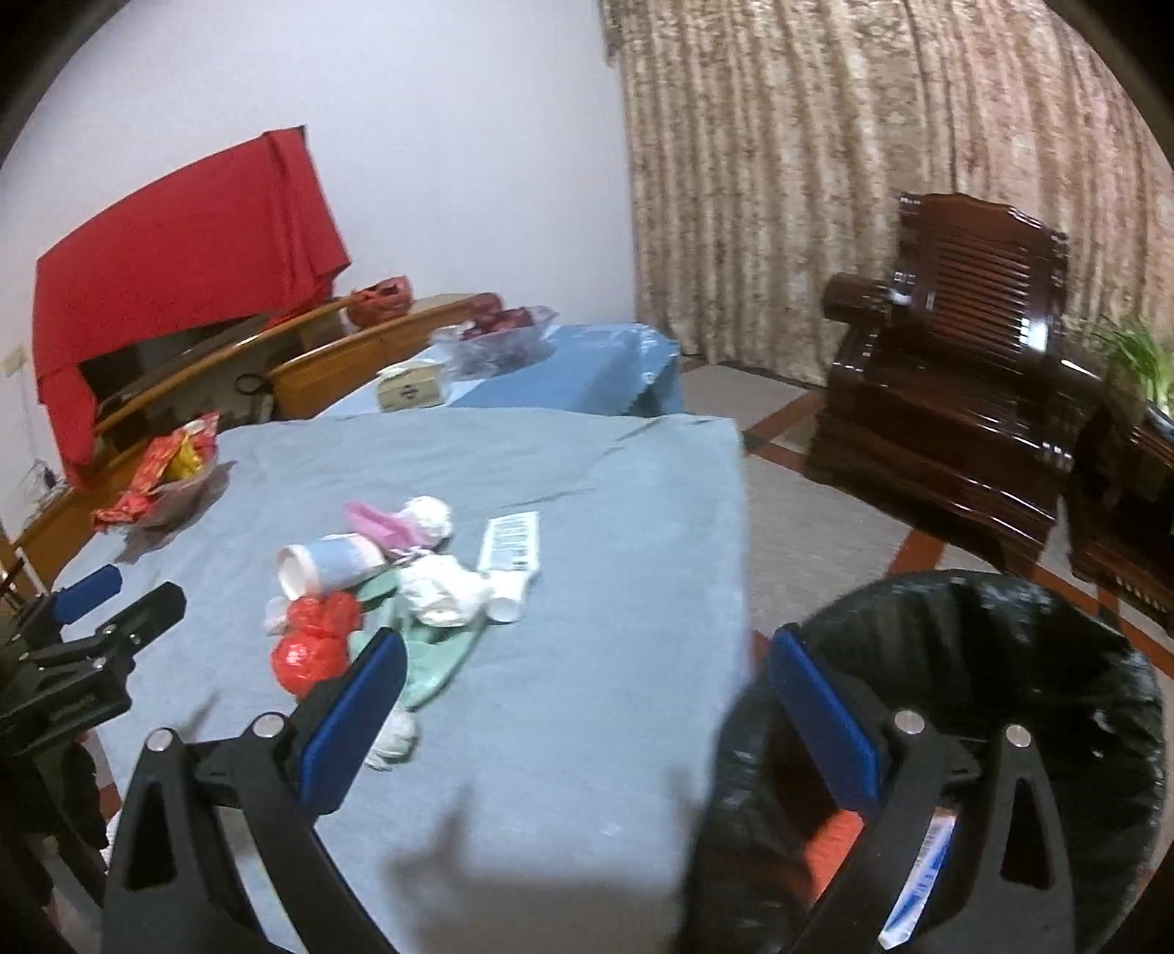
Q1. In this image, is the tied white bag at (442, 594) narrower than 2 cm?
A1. no

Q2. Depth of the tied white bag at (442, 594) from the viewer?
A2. 27.5 cm

